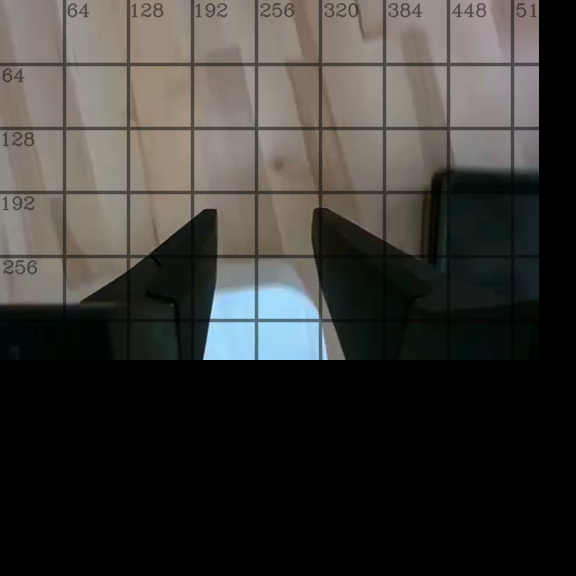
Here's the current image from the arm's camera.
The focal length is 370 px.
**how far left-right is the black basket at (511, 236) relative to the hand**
Looks like 17.8cm right.

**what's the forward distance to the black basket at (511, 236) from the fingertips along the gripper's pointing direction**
Close to 12.3cm.

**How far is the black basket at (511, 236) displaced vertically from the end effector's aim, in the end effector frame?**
7.8cm down.

